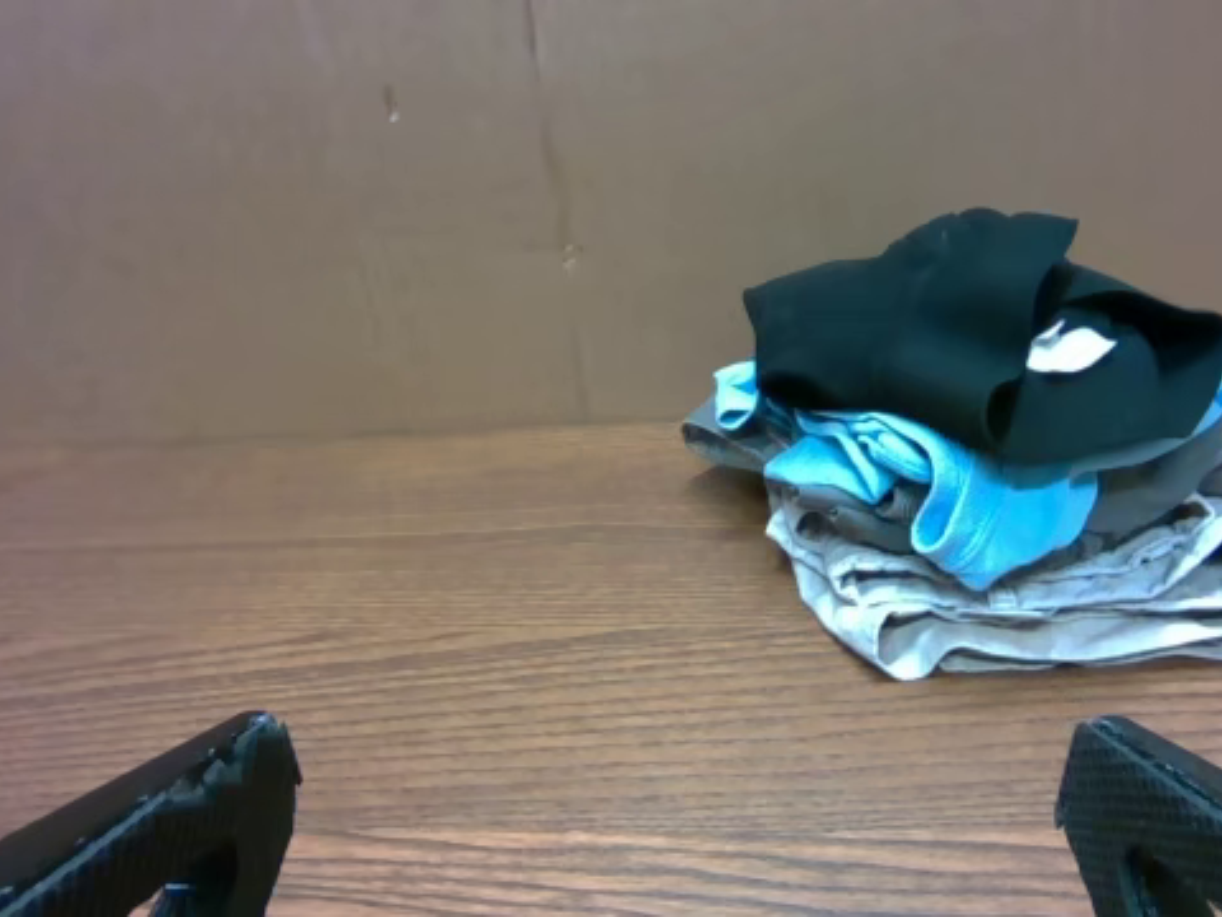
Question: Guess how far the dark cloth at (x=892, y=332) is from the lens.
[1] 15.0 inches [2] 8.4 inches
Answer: 1

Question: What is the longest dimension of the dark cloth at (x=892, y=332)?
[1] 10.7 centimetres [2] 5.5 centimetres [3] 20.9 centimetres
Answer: 3

